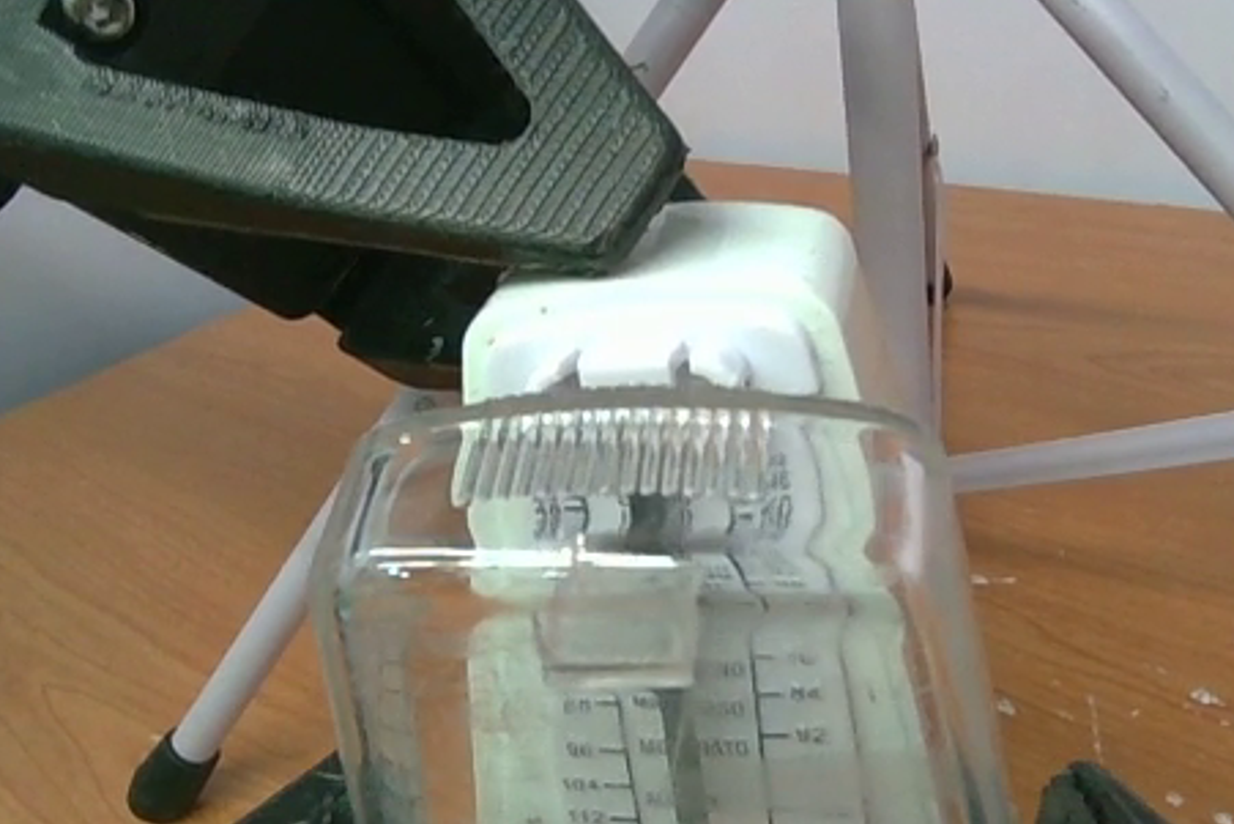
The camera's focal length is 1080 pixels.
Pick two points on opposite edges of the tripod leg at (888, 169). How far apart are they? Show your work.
True size ≈ 2.0 cm
Opposite edges: (852, 172), (926, 167)
Size in pixels = √((926 - 852)² + (172 - 167)²) = 74 px
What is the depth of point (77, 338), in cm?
70.3
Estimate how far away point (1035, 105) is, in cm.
66.2
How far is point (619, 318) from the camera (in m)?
0.104
